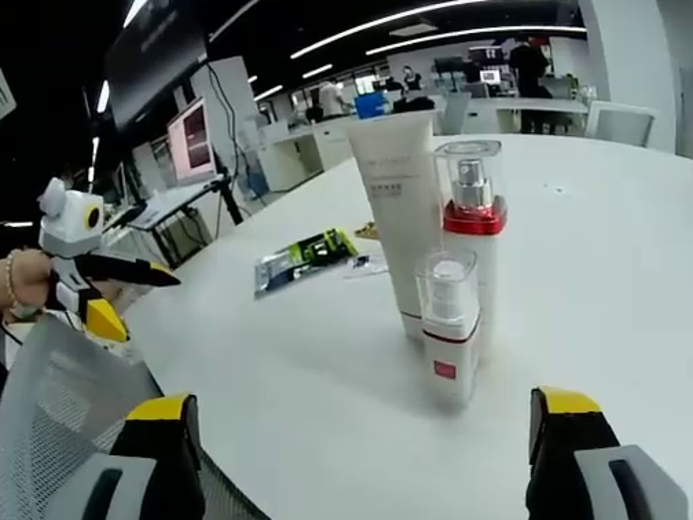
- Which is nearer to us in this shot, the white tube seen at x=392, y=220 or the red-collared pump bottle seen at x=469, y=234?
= red-collared pump bottle
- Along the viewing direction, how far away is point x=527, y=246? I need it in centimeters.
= 31.8
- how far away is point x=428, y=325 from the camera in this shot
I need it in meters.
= 0.149
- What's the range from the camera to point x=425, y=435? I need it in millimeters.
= 174
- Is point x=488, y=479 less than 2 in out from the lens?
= No
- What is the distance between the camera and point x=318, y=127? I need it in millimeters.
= 3047
